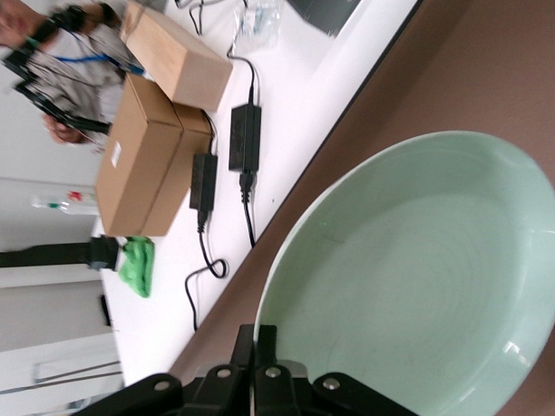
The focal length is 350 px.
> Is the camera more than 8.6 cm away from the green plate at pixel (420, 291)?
yes
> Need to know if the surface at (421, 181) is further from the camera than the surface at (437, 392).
no
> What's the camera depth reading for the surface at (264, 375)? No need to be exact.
Its depth is about 12 cm.
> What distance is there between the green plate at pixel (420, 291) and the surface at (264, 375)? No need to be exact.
It's about 11 cm.
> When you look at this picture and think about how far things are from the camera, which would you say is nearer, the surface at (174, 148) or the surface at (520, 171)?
The surface at (520, 171) is in front.
